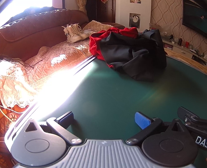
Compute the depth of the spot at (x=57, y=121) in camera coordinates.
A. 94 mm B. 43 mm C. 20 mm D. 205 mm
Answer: A.
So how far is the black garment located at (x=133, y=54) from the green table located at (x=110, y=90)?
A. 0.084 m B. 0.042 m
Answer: A.
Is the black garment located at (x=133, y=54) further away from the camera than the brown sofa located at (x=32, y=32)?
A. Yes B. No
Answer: B.
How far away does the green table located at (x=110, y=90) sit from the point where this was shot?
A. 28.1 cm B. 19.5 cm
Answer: B.
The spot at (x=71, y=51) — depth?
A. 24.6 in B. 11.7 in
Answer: A.
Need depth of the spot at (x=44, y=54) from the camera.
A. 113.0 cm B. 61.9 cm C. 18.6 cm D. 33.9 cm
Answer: B.
